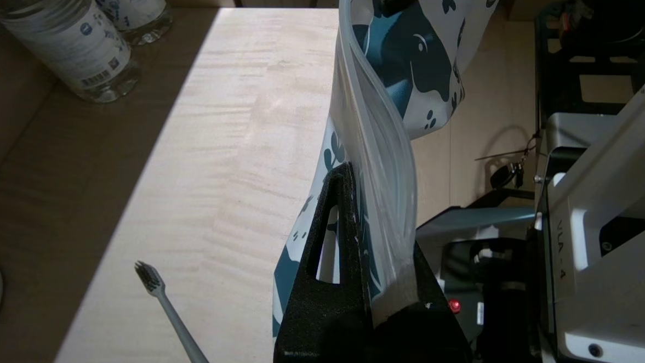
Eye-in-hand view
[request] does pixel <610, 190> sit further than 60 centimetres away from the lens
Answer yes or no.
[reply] no
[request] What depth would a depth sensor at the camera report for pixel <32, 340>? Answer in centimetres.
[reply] 24.8
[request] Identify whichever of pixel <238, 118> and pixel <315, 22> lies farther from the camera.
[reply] pixel <315, 22>
